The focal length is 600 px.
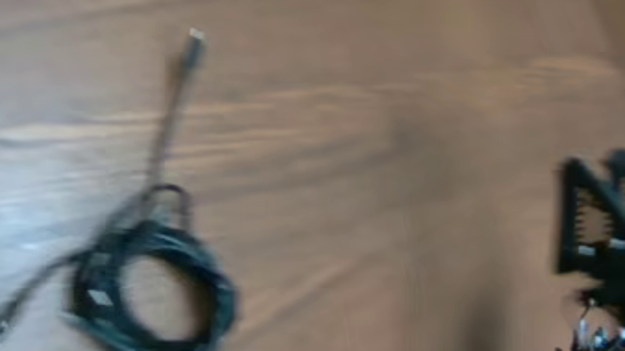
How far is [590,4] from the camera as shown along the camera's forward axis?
95.7 centimetres

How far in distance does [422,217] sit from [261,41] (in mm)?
235

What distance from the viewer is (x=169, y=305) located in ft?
1.423

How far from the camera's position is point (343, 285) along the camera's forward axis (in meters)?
0.529

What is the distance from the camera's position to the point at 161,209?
450 millimetres

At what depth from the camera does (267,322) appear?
47.7cm

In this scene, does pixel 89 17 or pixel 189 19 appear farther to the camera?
pixel 189 19

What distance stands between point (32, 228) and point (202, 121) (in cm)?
15.9

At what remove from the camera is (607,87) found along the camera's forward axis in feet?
2.980

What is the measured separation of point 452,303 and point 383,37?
28.5 centimetres

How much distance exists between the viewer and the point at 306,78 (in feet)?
1.864

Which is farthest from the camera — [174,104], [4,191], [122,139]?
[174,104]

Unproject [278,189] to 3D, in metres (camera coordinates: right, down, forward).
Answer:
(-0.030, 0.011, 0.517)

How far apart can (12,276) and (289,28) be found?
331 mm

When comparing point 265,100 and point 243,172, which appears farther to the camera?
point 265,100

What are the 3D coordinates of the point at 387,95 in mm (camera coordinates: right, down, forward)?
(77, -84, 628)

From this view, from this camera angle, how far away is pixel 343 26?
2.021 feet

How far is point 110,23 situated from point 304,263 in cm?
25.2

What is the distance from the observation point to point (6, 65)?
410 millimetres

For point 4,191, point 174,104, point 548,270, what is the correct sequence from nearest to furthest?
point 4,191 < point 174,104 < point 548,270

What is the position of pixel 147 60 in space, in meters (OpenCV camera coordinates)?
(-0.134, -0.093, 0.475)

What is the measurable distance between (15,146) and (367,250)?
308mm

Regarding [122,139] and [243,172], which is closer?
[122,139]
